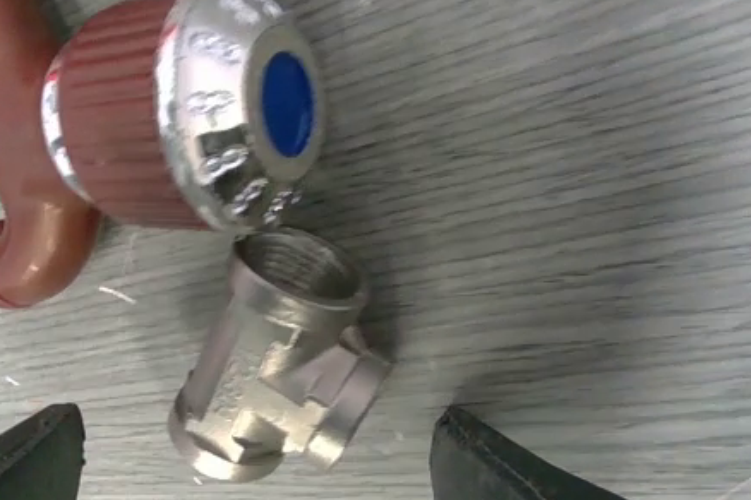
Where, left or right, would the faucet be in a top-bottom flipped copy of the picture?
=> left
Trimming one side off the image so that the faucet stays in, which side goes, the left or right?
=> right
